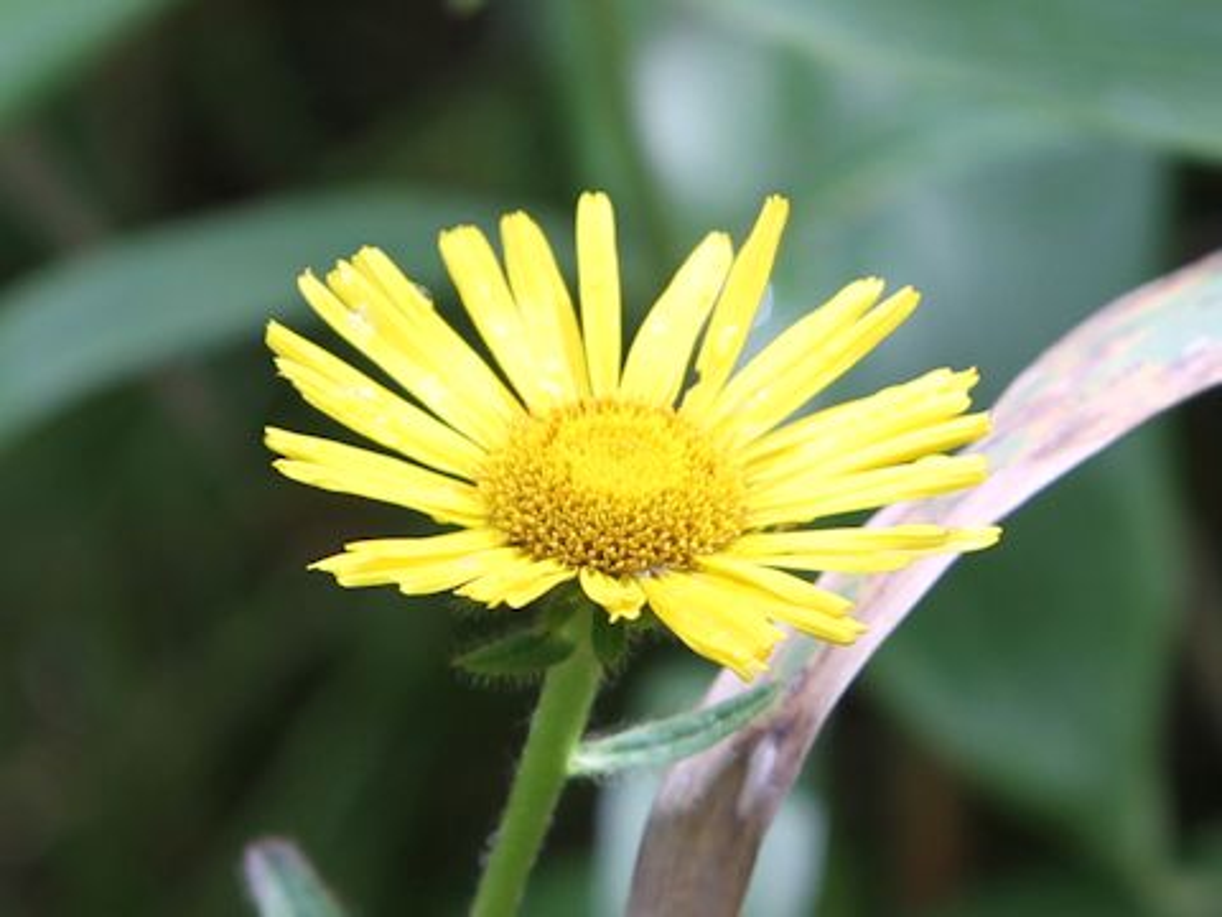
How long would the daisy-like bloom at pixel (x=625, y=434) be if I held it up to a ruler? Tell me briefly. It's 0.035 metres long.
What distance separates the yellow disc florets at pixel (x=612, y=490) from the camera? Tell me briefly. Approximately 0.160 metres.
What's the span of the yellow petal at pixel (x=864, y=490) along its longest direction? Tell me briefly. Maybe 0.011 metres.
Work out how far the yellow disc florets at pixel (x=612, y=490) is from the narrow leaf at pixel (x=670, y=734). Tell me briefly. About 0.014 metres, straight-line.
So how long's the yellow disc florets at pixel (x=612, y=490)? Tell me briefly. Estimated 0.013 metres.
